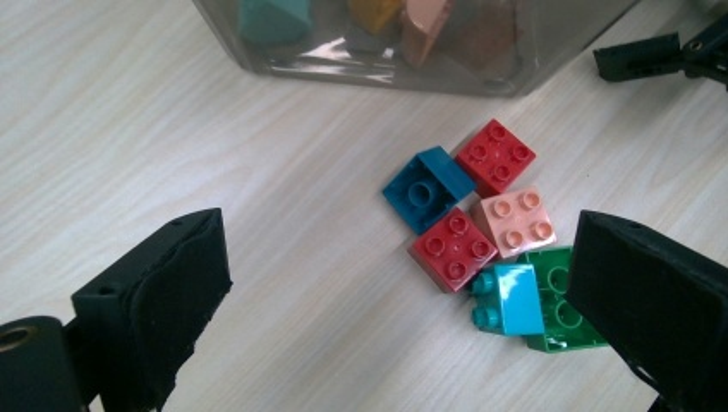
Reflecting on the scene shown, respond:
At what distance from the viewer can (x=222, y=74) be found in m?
0.229

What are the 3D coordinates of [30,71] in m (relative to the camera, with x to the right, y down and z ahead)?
(-0.203, -0.082, 0.225)

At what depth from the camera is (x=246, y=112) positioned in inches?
8.77

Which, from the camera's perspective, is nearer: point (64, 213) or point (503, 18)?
point (503, 18)

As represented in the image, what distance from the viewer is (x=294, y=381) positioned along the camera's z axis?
18.6 cm

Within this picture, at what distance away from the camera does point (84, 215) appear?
8.02 inches

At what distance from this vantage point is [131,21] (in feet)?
0.776

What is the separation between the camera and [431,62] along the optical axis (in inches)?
7.67

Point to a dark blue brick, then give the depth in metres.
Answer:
(426, 186), 0.190 metres

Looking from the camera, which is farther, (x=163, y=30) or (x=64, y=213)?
(x=163, y=30)

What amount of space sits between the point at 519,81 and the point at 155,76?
215 millimetres

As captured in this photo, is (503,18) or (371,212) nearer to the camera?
(503,18)

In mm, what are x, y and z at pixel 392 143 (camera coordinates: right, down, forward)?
(17, -37, 221)

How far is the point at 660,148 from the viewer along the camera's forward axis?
0.226m

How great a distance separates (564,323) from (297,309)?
0.133 metres

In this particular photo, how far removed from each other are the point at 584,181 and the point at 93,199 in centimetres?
28.2

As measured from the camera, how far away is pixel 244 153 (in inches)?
8.50

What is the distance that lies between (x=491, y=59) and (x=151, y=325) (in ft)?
0.606
